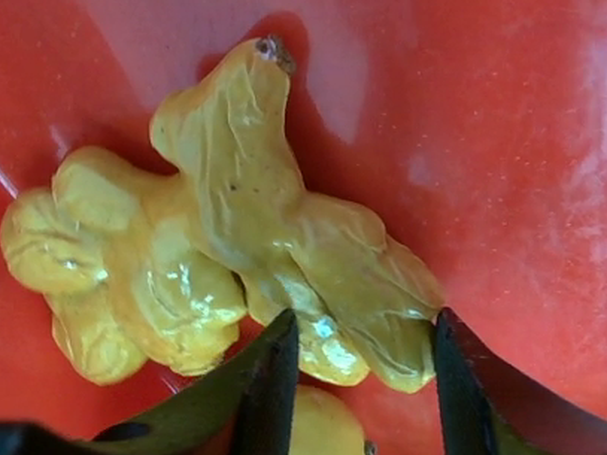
Which is nearer in depth, the red plastic tray at pixel (564,112) or point (313,129)? Answer in a sentence.
Answer:
That's the red plastic tray at pixel (564,112).
Point (352,9) is how far from the camera? Tell me briefly.
Answer:
About 11.0 cm from the camera.
Find the real distance, not the image one, between the red plastic tray at pixel (564,112) and point (330,3). Tell me briefly.
Answer:
roughly 4.9 cm
Give the 3D distance separating point (234,143) and point (288,233). Answer in a sentence.
Answer:
I'd say 2.1 cm.
Of point (495,236) and point (330,3), which has the smaller depth? Answer in a sentence.
Answer:
Point (330,3) is nearer.
Distance of point (495,236) relative to point (480,176)? Tell me briefly.
Answer:
Somewhere around 1.7 cm.
Estimate depth: point (288,233). Tell me briefly.
Answer:
Depth: 12.5 cm.
